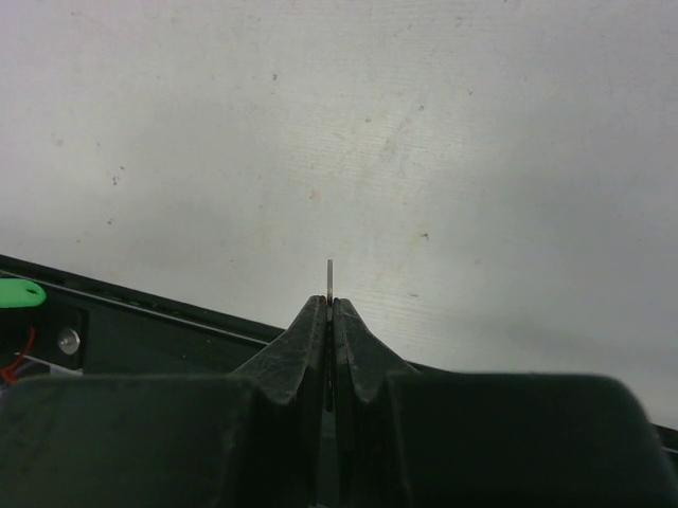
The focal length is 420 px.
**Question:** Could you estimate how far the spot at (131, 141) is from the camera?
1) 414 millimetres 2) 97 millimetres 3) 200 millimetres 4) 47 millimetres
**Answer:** 1

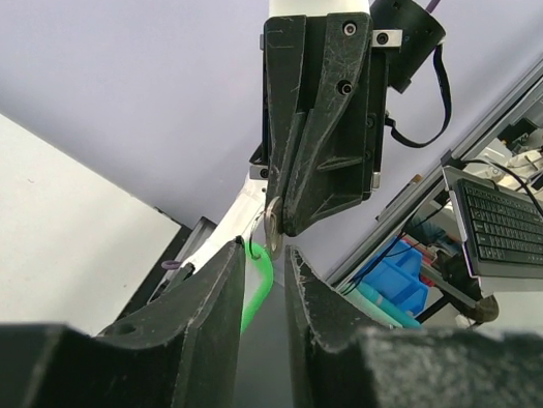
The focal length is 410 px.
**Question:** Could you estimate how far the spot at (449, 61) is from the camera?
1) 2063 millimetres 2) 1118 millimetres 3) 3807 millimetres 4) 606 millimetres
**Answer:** 4

